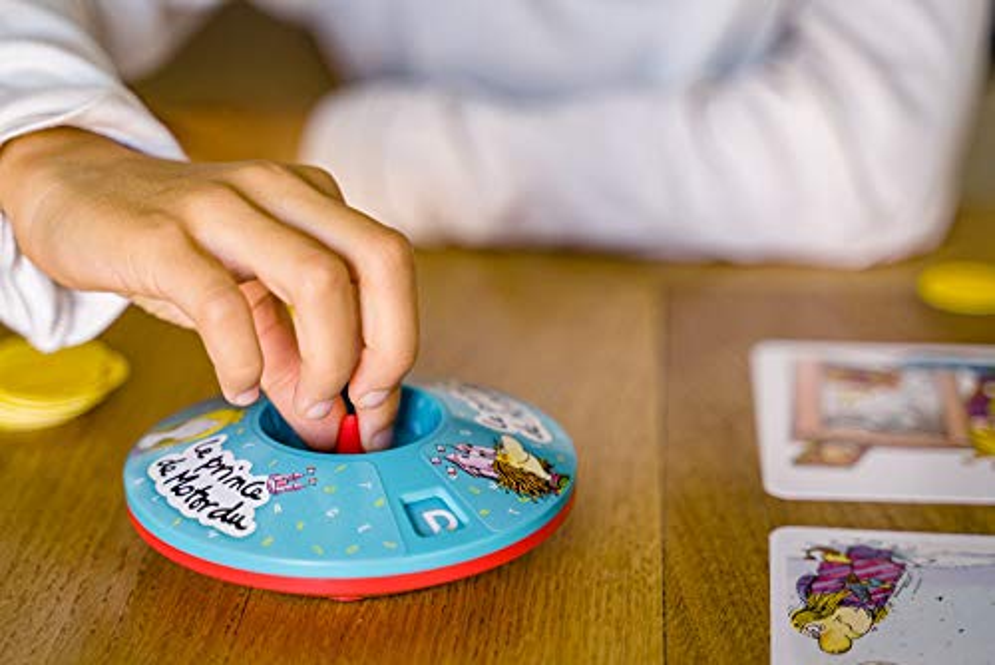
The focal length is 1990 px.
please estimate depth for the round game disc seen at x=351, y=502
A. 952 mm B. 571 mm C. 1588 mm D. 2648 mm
B

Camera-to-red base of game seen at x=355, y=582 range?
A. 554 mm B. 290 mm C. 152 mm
A

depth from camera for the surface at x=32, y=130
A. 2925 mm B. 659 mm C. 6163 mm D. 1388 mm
B

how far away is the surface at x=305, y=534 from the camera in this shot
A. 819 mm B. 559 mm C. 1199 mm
B

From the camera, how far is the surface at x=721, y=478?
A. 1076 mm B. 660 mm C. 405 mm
B

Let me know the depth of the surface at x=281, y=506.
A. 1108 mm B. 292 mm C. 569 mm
C

